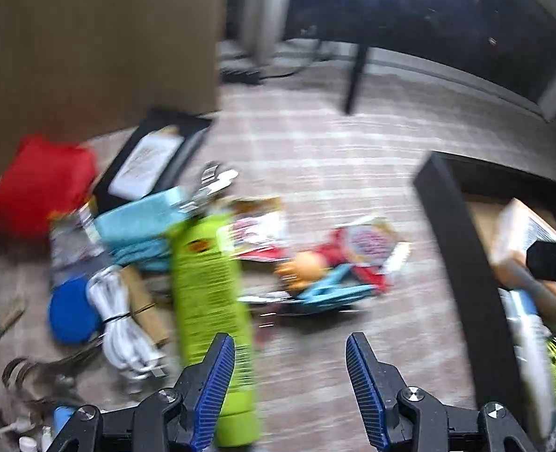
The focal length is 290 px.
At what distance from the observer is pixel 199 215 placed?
197 mm

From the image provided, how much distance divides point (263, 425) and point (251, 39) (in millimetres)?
413

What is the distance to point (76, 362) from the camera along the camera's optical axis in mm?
147

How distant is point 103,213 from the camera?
194 millimetres

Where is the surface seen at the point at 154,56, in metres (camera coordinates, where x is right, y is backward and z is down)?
(-0.116, -0.218, -0.163)

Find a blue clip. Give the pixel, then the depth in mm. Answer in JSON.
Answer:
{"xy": [329, 291], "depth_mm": 181}

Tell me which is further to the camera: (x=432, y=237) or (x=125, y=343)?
(x=432, y=237)

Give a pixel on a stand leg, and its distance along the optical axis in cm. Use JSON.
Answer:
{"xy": [355, 83], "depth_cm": 29.0}

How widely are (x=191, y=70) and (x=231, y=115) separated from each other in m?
0.066

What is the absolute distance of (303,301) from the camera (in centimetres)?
17.3

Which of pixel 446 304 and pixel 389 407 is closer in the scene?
pixel 389 407

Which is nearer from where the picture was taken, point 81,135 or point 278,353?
point 278,353

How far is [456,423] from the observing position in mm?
57

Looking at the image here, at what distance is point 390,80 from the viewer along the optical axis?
383 mm

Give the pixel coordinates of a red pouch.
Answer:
[39,185]

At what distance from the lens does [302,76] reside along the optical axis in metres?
0.346

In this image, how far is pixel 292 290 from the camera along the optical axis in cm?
18.0

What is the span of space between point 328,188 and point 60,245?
0.725ft

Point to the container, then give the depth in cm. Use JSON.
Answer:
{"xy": [460, 246], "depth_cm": 19.9}

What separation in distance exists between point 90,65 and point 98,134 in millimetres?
80

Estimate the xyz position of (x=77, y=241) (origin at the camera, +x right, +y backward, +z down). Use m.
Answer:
(-0.143, -0.168, 0.005)

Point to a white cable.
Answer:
(124, 321)

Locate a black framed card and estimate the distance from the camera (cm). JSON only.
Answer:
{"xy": [152, 157], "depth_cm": 22.3}
